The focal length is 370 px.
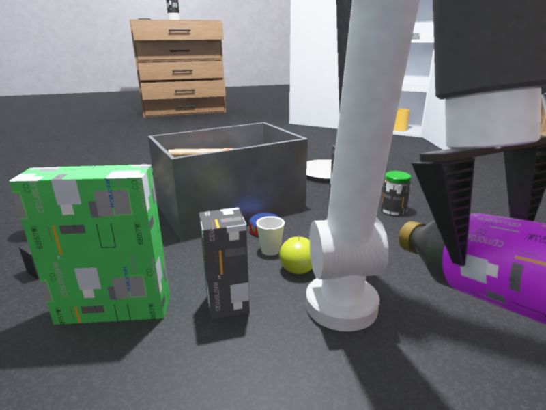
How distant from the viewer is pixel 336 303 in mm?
674

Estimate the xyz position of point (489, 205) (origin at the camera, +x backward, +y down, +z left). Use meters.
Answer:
(-1.155, 0.001, -0.670)

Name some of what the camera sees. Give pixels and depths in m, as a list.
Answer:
- cup (270, 235): 0.866 m
- bottle (490, 262): 0.260 m
- box (95, 241): 0.621 m
- jar (396, 193): 1.056 m

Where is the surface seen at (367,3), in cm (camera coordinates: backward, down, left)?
(-43.1, -23.2, -10.9)

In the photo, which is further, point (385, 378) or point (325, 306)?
point (325, 306)

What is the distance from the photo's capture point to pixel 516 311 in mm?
256

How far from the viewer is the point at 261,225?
91.0cm

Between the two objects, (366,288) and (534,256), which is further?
(366,288)

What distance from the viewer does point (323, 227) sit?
2.068ft

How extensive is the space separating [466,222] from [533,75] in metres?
0.10

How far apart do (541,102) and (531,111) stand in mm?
2124

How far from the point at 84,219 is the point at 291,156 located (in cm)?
57.9

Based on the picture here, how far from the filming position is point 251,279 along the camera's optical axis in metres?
0.81

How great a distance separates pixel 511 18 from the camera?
229 millimetres

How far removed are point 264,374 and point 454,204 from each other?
0.43m

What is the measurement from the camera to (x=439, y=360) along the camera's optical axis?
60.2 centimetres

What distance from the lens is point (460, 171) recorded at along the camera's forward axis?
252mm

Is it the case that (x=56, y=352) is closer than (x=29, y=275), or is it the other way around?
(x=56, y=352)
